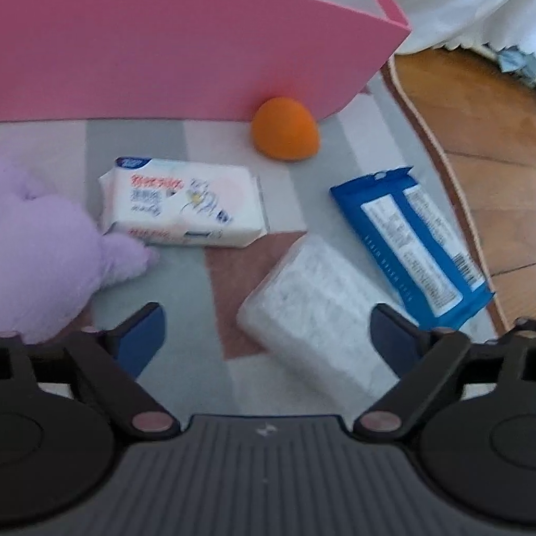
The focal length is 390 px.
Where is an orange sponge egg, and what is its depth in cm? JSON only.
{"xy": [285, 131], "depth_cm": 24.0}
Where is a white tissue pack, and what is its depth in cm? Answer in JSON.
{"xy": [157, 201], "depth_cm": 19.1}
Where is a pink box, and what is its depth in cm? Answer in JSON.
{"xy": [47, 8], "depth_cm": 13.6}
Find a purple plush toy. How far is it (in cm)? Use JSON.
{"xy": [33, 260], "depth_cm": 13.8}
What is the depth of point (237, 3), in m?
0.168
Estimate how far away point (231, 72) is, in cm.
21.6
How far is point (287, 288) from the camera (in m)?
0.190
